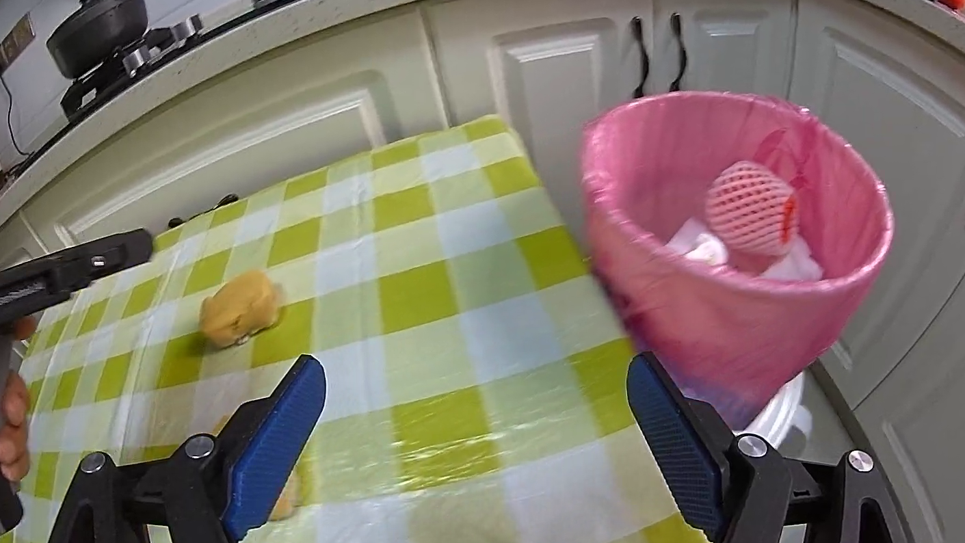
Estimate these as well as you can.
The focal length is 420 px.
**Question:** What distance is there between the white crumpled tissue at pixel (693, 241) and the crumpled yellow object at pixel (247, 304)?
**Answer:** 14.4 inches

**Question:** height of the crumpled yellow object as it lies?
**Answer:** 1.2 inches

